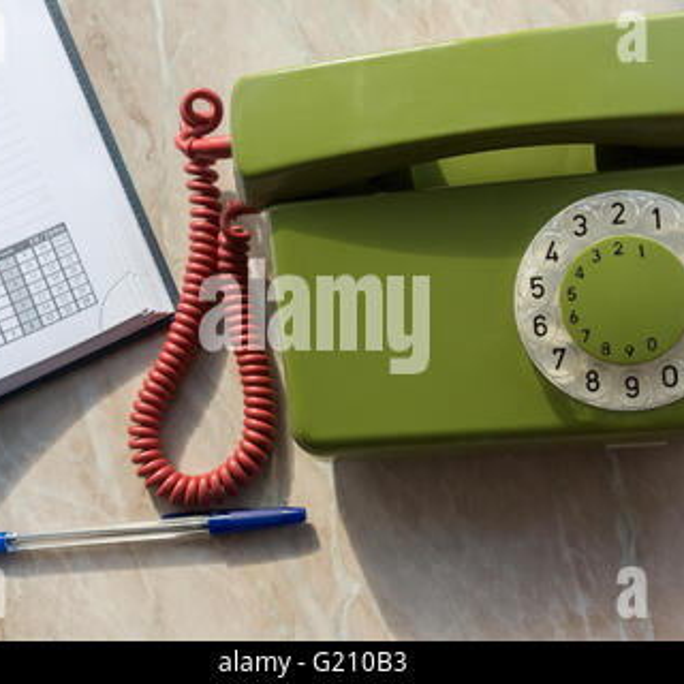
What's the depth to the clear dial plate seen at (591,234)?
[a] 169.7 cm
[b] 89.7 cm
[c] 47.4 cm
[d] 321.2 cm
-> [c] 47.4 cm
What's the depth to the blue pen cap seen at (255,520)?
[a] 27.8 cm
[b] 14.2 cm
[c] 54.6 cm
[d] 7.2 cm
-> [c] 54.6 cm
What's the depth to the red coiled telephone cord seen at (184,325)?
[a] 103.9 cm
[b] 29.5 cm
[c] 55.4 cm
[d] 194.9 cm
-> [c] 55.4 cm
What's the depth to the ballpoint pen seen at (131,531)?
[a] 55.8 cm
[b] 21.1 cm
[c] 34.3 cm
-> [a] 55.8 cm
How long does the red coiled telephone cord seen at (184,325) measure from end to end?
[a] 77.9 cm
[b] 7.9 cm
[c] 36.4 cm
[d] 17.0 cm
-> [d] 17.0 cm
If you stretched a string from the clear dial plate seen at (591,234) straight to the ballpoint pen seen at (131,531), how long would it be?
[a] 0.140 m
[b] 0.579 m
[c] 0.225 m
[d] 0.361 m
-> [c] 0.225 m
